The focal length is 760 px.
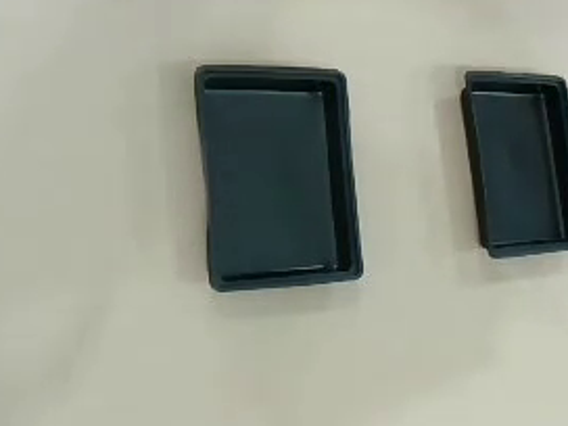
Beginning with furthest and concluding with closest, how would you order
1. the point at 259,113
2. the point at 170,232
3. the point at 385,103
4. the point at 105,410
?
the point at 385,103
the point at 259,113
the point at 170,232
the point at 105,410

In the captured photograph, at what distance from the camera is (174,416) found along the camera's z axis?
0.61 m

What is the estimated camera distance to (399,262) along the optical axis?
704mm

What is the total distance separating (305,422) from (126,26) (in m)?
0.38

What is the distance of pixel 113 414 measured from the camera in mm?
588

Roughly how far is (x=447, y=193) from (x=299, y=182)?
6.29 inches

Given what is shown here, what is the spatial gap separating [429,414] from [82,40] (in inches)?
18.44

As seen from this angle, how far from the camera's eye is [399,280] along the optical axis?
702 millimetres

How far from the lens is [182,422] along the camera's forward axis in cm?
60.8

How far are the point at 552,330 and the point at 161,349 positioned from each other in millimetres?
418

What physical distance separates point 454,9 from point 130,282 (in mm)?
439

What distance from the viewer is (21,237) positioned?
0.58 metres

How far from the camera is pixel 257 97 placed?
2.207 feet

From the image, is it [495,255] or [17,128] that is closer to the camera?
[17,128]

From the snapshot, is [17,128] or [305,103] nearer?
[17,128]

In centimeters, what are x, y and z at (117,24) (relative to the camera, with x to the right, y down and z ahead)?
(-14.6, -16.6, 63.5)

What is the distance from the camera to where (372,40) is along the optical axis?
2.386 feet

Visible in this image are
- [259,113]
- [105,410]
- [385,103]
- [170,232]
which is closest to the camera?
[105,410]

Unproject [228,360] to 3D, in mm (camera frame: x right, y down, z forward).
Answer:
(-48, 124, 630)

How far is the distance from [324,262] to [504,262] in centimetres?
20.4

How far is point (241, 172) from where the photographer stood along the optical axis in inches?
25.89

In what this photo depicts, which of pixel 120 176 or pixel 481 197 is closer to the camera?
pixel 120 176

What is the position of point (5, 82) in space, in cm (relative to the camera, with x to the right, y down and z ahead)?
(-23.1, -11.2, 59.3)
